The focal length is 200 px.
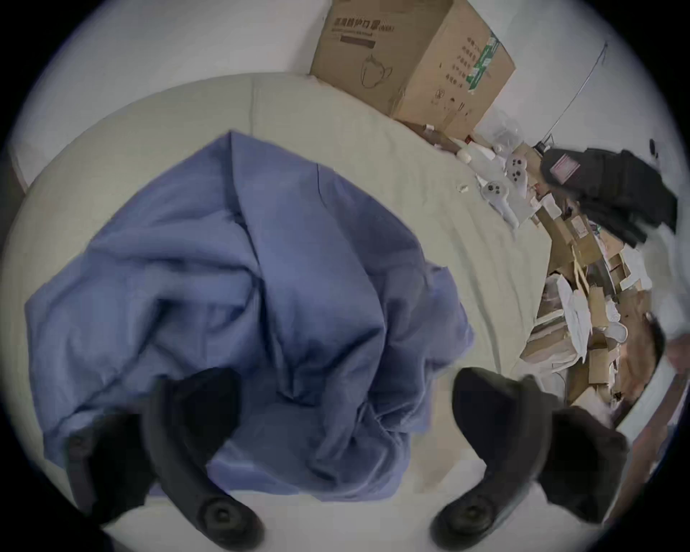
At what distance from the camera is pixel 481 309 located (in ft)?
0.702

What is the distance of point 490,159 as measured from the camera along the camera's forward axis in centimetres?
44.6

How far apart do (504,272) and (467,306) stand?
5.79 inches

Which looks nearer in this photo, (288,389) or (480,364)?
(288,389)

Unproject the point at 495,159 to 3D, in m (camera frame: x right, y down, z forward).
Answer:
(0.452, -0.355, 0.437)

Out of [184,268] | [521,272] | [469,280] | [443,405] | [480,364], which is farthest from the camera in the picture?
[521,272]

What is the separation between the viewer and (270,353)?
116 millimetres

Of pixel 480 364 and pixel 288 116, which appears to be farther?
pixel 288 116

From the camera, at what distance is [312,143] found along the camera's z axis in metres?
0.280

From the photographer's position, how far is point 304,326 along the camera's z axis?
0.113m

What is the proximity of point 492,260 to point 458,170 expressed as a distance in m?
0.310

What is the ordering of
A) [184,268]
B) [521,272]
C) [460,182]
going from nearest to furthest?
1. [184,268]
2. [521,272]
3. [460,182]

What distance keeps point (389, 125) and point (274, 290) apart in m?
0.576

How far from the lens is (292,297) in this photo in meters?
0.112

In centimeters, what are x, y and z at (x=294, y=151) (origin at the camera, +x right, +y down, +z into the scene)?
(-7.4, -18.2, 25.5)

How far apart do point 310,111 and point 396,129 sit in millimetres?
242

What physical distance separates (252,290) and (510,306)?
327 millimetres

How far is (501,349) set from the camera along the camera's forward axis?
0.196m

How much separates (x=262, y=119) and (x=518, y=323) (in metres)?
0.555

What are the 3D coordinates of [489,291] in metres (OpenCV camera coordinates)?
(0.198, 0.020, 0.236)

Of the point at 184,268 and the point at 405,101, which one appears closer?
the point at 184,268

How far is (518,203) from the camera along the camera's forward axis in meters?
0.372

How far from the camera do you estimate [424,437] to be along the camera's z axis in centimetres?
12.8
